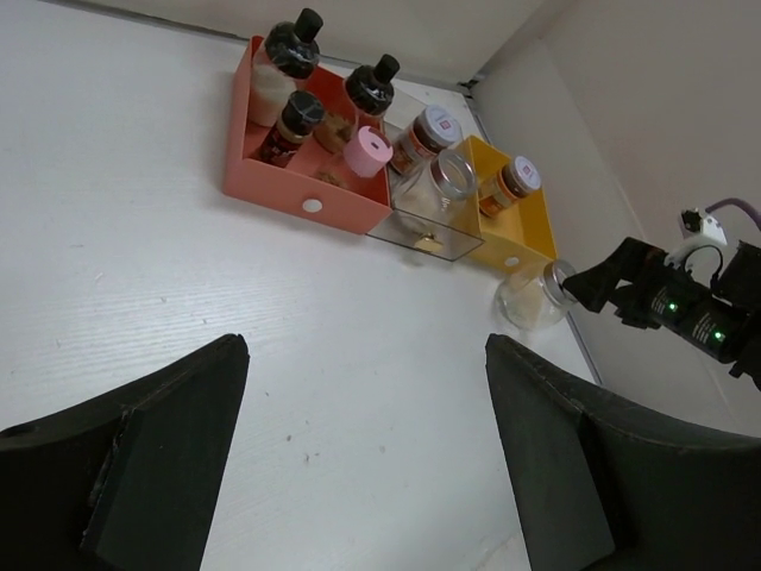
- By how much should the gripper move forward to bring its tips level with the bottle near <287, 58>?
A) 89.5 cm
B) 41.9 cm
- B) 41.9 cm
- I need to line up with the bottle near <287, 58>. How far sideways?
A) 9.5 cm to the left
B) 9.5 cm to the right
- A) 9.5 cm to the left
